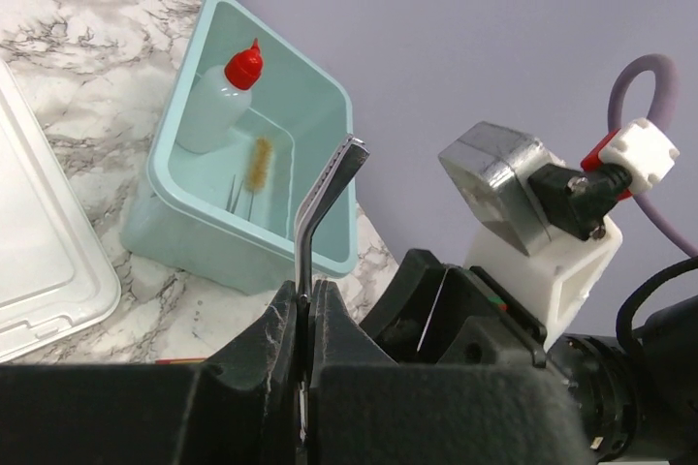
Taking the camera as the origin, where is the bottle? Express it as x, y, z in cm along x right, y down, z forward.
[-12.6, -14.7, 46.2]
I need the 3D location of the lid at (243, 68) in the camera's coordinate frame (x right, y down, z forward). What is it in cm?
[-9.3, -17.8, 44.0]
